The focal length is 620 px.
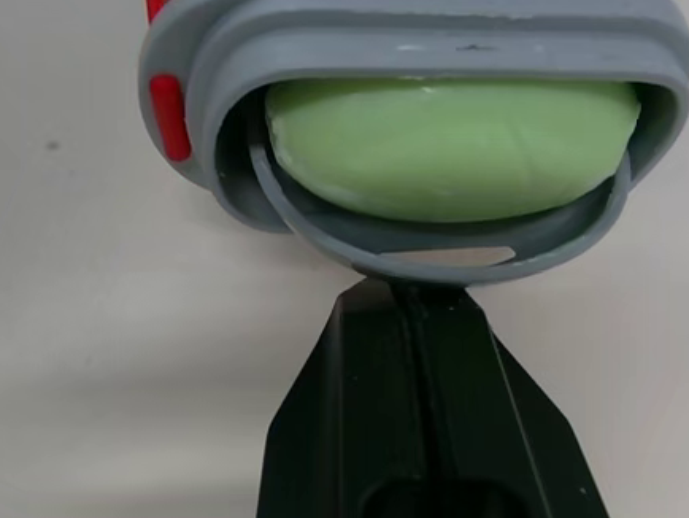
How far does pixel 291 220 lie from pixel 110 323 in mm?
57

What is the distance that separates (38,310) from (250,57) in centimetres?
7.5

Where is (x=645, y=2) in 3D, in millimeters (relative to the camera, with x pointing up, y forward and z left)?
(31, 74, -37)

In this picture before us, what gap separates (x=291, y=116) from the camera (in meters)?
0.074

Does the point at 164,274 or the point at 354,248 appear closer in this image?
the point at 354,248

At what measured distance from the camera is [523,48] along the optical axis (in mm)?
71

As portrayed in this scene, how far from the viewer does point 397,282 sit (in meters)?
0.083

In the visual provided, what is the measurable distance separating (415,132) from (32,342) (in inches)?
3.37

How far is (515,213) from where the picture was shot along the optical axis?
0.080 metres

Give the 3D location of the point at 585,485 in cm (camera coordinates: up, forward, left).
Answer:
(-2.3, 6.1, -2.4)

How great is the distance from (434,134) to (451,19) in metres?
0.013

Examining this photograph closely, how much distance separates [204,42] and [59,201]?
6.4 centimetres

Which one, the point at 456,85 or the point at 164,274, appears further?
the point at 164,274

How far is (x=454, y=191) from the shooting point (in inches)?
2.95

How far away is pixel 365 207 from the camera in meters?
0.077

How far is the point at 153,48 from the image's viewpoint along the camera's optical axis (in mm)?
74

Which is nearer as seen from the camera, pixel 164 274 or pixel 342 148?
pixel 342 148

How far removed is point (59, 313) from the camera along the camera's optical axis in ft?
0.382

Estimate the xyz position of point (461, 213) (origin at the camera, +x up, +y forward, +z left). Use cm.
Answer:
(0.6, 7.8, -1.5)

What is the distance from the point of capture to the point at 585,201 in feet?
0.276
